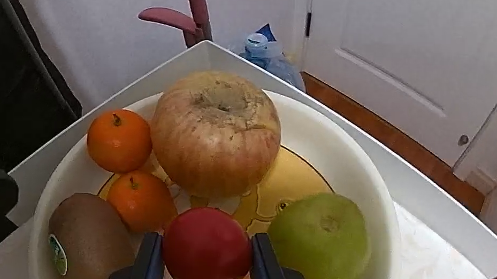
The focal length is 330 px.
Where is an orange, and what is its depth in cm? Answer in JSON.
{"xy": [117, 134], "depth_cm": 17.5}
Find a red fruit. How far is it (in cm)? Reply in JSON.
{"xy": [207, 253], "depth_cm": 10.5}
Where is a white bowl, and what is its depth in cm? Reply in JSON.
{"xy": [311, 134], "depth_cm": 19.5}
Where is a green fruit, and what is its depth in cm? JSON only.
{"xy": [320, 238], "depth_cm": 13.1}
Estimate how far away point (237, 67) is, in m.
0.230
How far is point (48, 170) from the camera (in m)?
0.203
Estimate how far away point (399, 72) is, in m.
0.962
